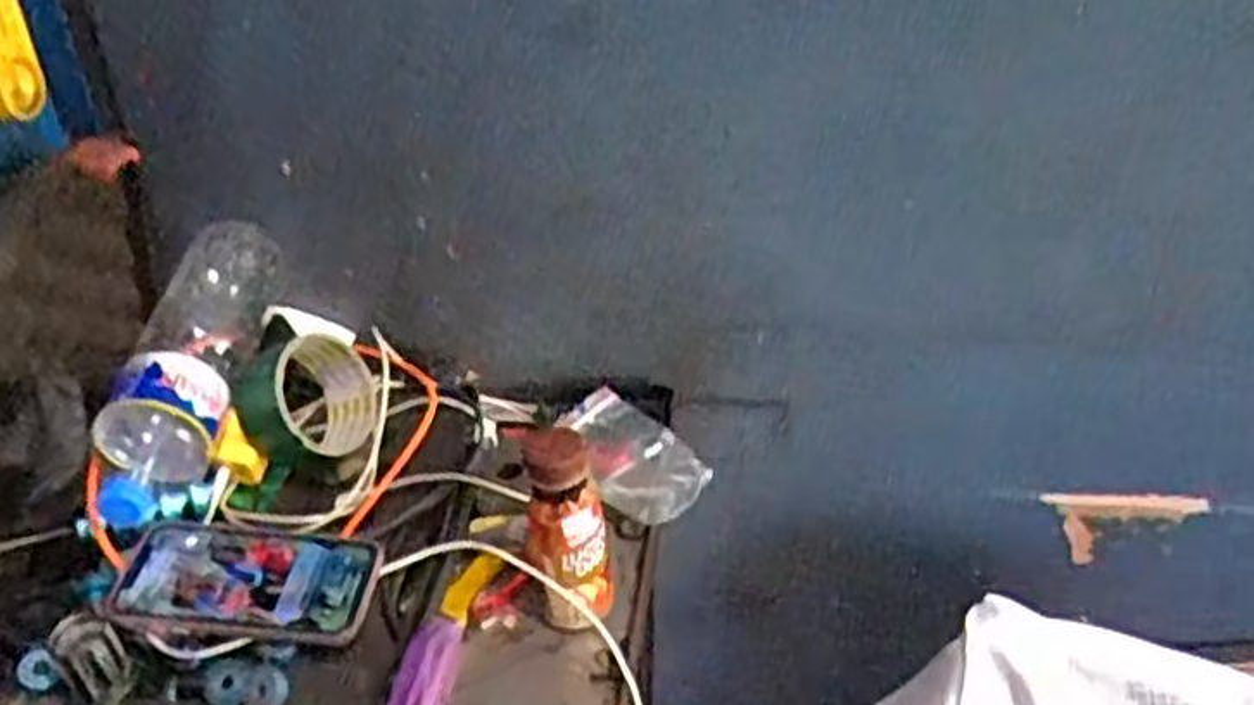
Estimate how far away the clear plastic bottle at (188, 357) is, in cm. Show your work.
Opposite edges: (229, 220), (130, 531)
Real size across the view ≈ 23.4 cm
Apparent size = √((229 − 130)² + (531 − 220)²) = 326 px
Focal length ≈ 1110 px
Distance from the camera = focal length × real size / apparent size = 1110 × 23.4 / 326 = 79.7 cm
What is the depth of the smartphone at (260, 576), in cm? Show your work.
Opposite edges: (120, 574), (372, 597)
Real size across the view ≈ 15.6 cm
Apparent size = √((372 − 120)² + (597 − 574)²) = 253 px
Distance from the camera = focal length × real size / apparent size = 1110 × 15.6 / 253 = 68.4 cm
